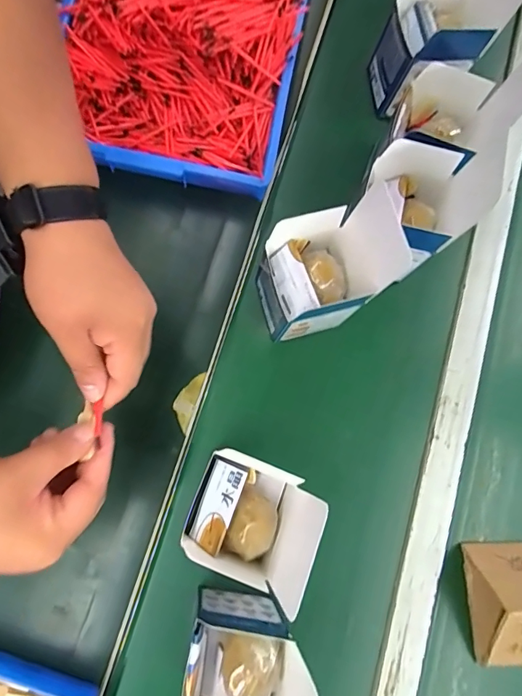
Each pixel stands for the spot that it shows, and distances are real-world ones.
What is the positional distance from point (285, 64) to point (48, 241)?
39.8 centimetres

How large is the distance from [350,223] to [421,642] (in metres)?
0.427

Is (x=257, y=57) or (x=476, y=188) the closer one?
(x=476, y=188)

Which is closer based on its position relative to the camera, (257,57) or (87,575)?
(87,575)

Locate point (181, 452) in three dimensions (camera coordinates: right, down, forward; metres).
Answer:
(-0.089, 0.112, 0.475)

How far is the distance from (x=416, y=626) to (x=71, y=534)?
37.5cm

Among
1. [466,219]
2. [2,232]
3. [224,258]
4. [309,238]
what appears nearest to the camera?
[2,232]

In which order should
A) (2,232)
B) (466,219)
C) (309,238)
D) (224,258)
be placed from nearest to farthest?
(2,232), (466,219), (309,238), (224,258)

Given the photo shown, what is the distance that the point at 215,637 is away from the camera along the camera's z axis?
39.7cm

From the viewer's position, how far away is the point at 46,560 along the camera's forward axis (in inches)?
10.64

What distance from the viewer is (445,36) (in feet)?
1.630

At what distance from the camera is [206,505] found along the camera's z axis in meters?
0.405

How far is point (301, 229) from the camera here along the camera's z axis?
436 millimetres

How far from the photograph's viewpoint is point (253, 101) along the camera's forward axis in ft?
1.709

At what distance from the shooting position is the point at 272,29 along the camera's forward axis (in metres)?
0.504

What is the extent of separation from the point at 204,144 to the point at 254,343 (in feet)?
0.802

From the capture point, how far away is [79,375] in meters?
0.310

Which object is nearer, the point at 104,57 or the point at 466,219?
the point at 466,219

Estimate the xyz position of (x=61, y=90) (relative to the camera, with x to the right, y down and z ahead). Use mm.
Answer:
(-136, -174, 289)

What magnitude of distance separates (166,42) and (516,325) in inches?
21.25

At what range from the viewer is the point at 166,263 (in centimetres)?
50.6

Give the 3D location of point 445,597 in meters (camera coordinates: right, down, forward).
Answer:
(0.193, 0.264, 0.491)

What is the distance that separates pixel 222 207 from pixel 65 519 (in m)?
0.417
